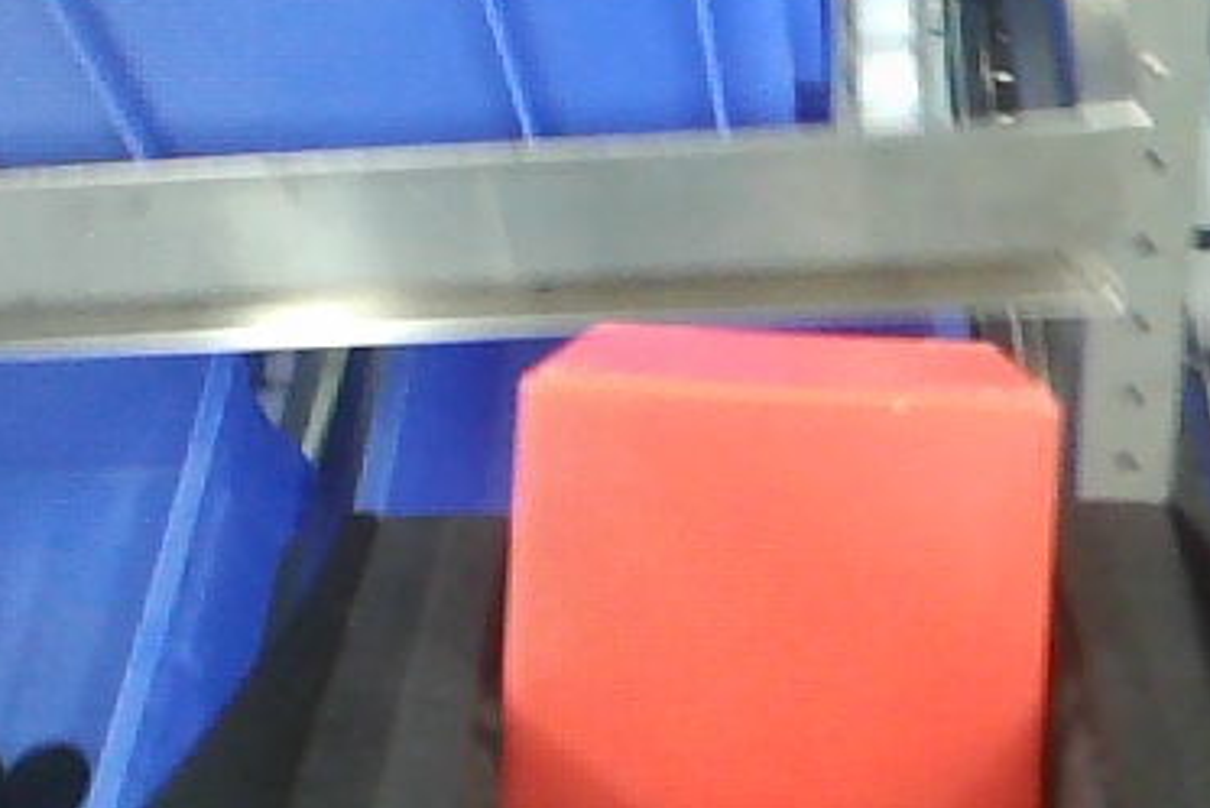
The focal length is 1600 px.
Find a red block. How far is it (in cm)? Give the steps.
Position in the image: (786, 537)
Edges: (507, 614), (1045, 642)
Span in pixels = √((1045 − 507)² + (642 − 614)²) = 539 px
True span ≈ 3.4 cm
Depth = focal length × true span / span in pixels = 1600 × 3.4 / 539 = 10.1 cm
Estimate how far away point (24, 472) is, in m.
1.079
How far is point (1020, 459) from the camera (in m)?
0.098
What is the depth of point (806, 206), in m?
0.567
